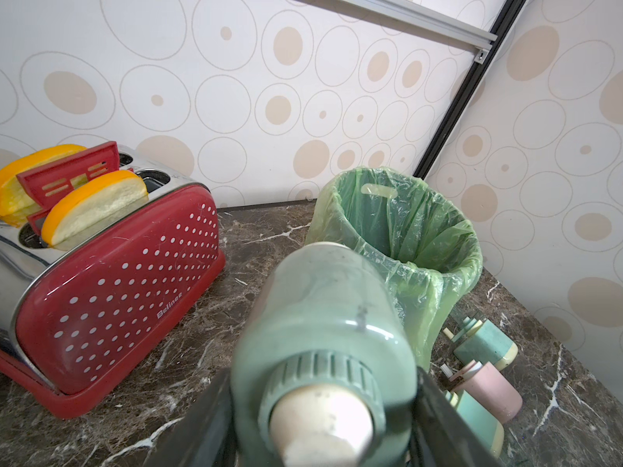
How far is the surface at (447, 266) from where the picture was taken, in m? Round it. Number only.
0.36

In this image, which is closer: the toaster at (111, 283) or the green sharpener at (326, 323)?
green sharpener

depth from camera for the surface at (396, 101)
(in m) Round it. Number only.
0.68

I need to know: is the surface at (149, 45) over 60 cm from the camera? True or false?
false

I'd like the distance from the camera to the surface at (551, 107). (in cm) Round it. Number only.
59

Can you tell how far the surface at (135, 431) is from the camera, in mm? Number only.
316

